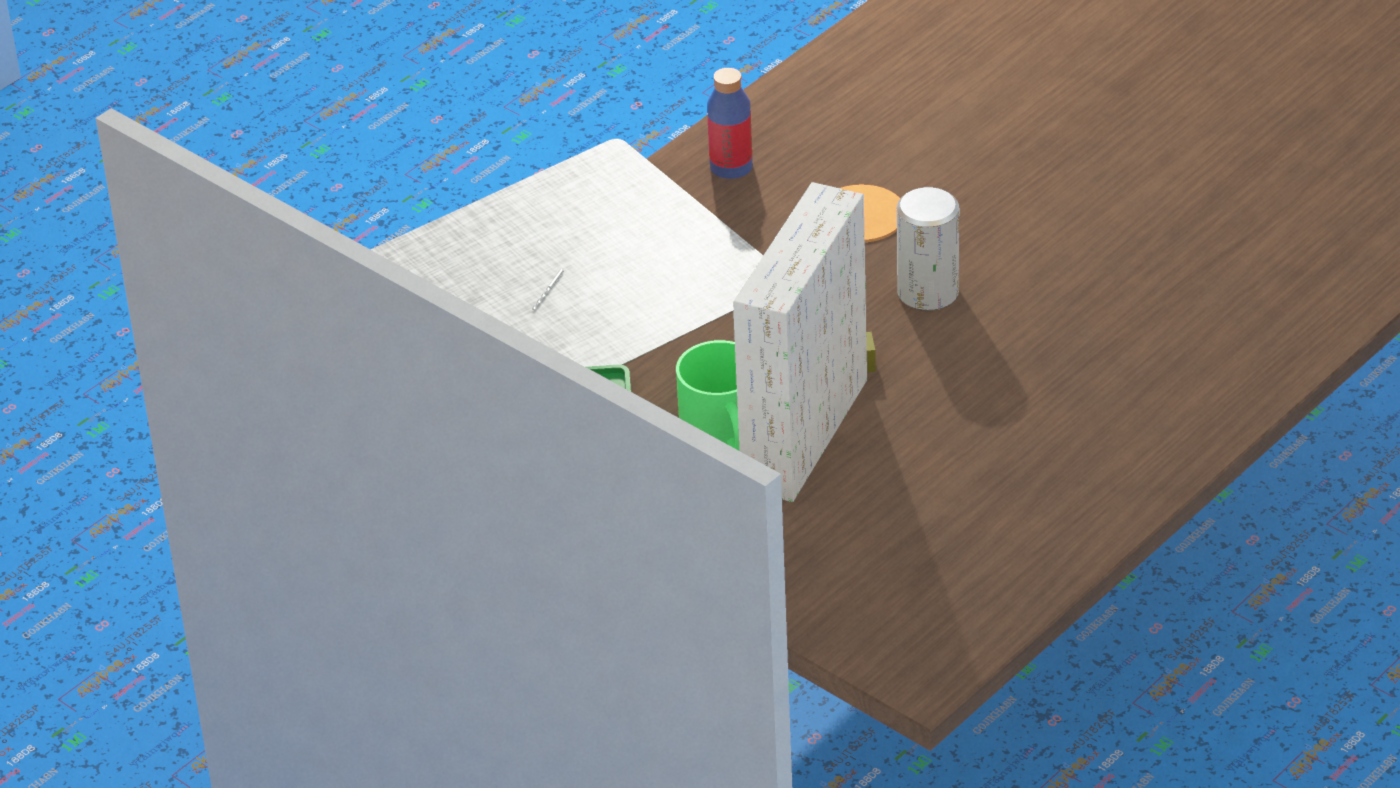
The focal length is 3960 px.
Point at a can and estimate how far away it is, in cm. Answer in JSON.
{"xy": [928, 249], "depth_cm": 418.3}
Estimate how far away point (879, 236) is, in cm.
433.7
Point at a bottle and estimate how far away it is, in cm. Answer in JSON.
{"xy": [729, 126], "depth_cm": 438.6}
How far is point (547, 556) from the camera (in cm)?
361.6
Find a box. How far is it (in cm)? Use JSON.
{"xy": [802, 335], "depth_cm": 392.1}
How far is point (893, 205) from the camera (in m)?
4.378
